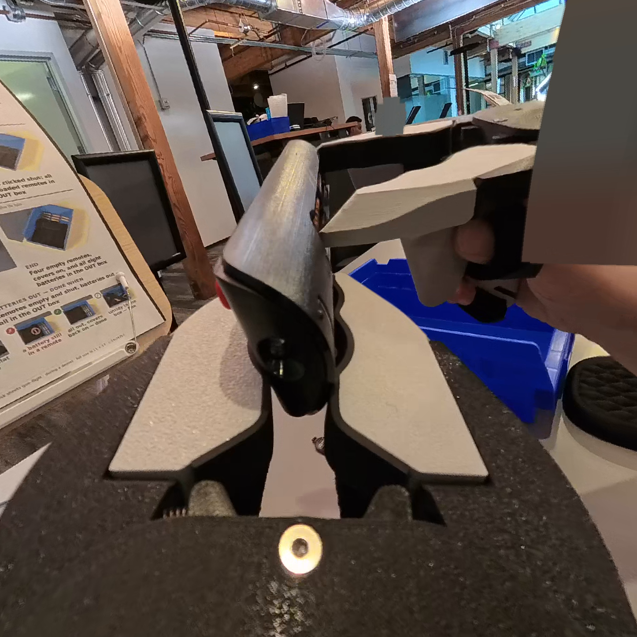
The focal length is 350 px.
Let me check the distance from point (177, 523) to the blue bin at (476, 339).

33.8 cm.

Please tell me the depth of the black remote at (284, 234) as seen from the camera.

8.5 cm.

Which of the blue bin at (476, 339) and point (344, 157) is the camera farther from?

The blue bin at (476, 339).

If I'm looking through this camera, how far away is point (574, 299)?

17.9 cm.

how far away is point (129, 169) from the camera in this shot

86.7 cm.

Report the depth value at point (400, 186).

12.6 cm.

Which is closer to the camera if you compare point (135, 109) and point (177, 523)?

Point (177, 523).

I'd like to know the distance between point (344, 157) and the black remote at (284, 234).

14.9 cm.

